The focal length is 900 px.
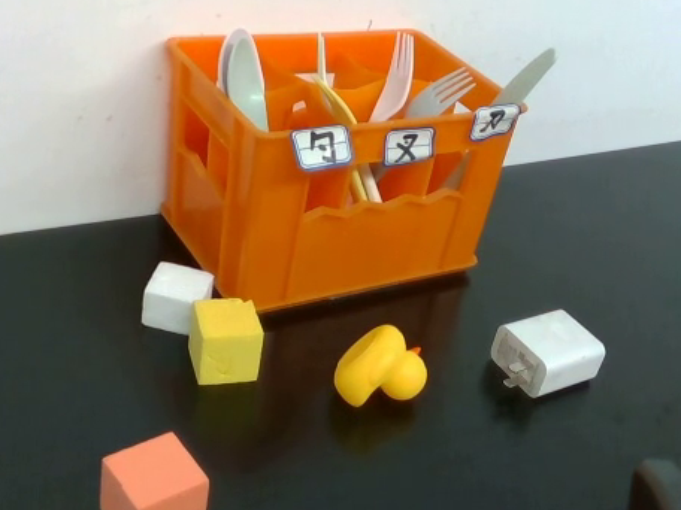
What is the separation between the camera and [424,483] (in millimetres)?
485

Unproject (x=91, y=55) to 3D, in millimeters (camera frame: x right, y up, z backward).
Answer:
(-156, 125, -579)

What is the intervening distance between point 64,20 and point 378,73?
23.3 centimetres

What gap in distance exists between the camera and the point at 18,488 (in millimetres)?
438

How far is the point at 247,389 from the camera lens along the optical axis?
0.524 meters

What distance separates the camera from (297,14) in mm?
641

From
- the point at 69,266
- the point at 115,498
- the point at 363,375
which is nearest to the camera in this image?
the point at 115,498

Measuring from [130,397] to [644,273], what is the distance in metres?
0.415

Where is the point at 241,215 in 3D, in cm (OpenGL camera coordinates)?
(-5.9, 2.4, -53.9)

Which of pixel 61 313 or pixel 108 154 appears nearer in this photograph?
pixel 61 313

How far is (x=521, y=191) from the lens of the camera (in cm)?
79.5

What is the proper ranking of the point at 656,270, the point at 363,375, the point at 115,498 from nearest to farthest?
the point at 115,498, the point at 363,375, the point at 656,270

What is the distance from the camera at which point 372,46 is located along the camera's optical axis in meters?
0.678

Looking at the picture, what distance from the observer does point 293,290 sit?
58.6cm

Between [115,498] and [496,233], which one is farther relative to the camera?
[496,233]

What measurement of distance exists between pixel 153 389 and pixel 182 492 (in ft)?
0.368

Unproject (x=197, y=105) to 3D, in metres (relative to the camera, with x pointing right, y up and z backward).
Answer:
(-0.089, 0.094, -0.570)

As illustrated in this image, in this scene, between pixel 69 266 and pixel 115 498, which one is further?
pixel 69 266

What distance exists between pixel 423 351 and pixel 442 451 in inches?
3.55

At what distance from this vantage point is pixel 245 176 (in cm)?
52.4

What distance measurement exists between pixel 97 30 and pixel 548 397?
363 millimetres

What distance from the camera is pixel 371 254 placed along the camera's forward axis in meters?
0.606

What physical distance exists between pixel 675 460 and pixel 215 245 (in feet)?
1.023
